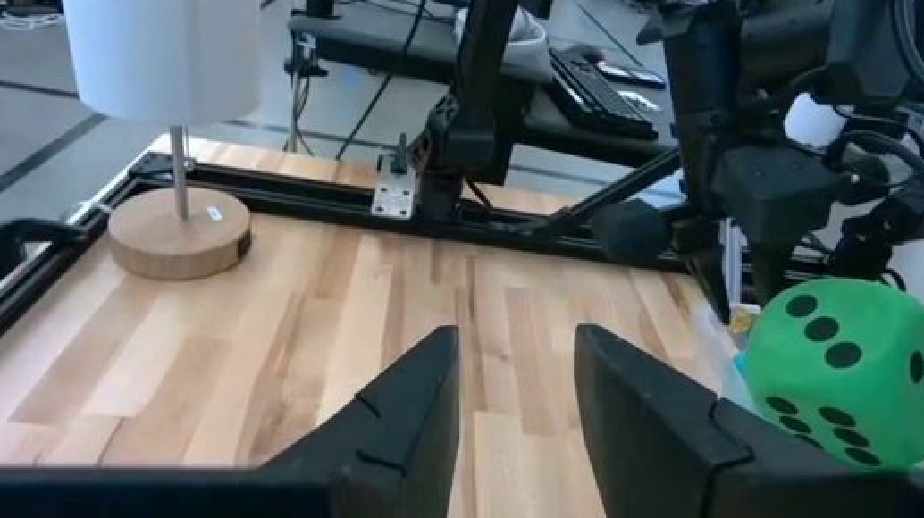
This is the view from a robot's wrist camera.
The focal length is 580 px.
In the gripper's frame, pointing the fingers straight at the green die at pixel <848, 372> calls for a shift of 179 millimetres right and 103 millimetres down.
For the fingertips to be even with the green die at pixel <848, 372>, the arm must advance 152 millimetres.
